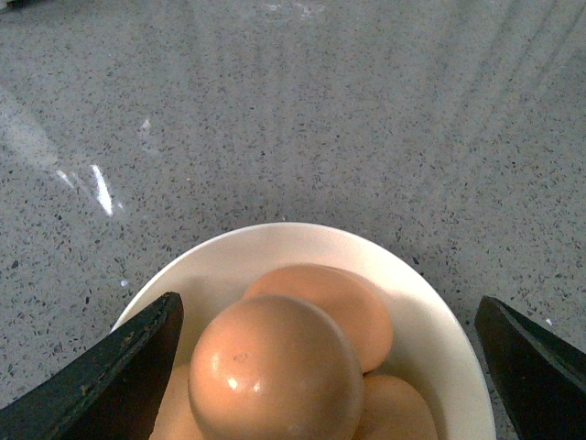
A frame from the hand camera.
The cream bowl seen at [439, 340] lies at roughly 12 cm from the camera.
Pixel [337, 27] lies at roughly 31 cm from the camera.
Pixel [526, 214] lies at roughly 20 cm from the camera.
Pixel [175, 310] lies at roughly 9 cm from the camera.
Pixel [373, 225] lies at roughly 19 cm from the camera.
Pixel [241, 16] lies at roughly 32 cm from the camera.
